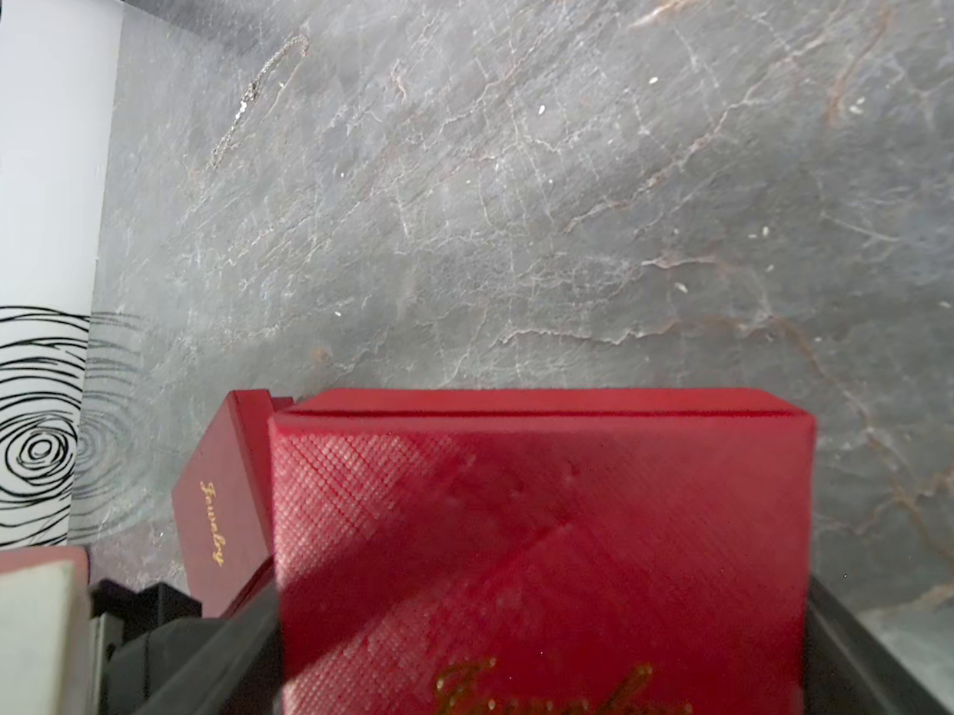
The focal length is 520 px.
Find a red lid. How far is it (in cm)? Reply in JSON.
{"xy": [537, 500], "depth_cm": 7.7}
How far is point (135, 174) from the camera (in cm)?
51.8
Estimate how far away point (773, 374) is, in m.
0.140
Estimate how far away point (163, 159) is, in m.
0.469
